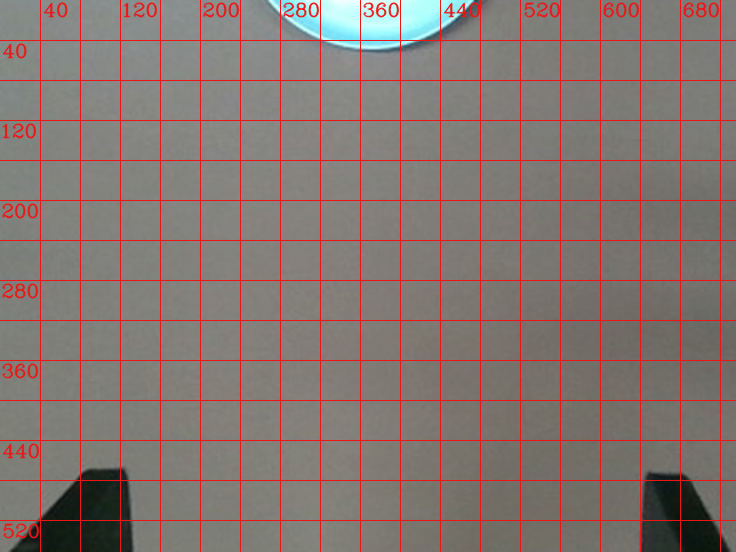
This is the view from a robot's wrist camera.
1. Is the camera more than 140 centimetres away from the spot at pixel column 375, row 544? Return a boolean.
false
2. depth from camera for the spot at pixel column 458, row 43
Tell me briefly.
Maybe 60.0 centimetres.
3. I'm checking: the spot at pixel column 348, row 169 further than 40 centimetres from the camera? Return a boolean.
true
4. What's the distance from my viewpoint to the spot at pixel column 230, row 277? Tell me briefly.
Around 66.5 centimetres.
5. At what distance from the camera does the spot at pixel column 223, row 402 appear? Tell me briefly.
69.1 centimetres.
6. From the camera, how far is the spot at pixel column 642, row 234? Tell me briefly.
Depth: 61.5 centimetres.
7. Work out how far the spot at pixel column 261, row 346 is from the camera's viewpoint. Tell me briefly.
Close to 67.6 centimetres.
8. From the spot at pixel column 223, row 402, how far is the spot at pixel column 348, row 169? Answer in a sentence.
My estimate is 20.7 centimetres.
